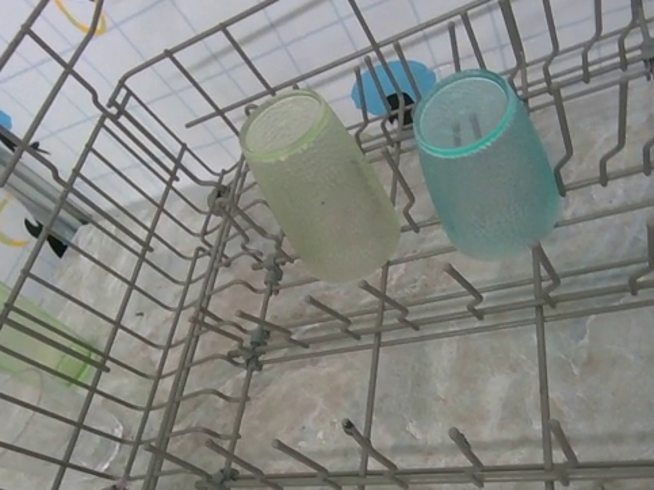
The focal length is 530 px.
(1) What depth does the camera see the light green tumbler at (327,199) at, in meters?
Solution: About 0.316 meters.
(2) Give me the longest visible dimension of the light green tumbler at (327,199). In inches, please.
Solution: I'd guess 5.0 inches.
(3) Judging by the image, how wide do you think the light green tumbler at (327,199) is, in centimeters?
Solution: Around 6.8 centimeters, I'd say.
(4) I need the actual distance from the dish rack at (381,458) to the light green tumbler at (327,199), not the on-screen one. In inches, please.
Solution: About 6.5 inches, straight-line.
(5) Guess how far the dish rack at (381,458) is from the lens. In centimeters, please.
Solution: Somewhere near 34.3 centimeters.
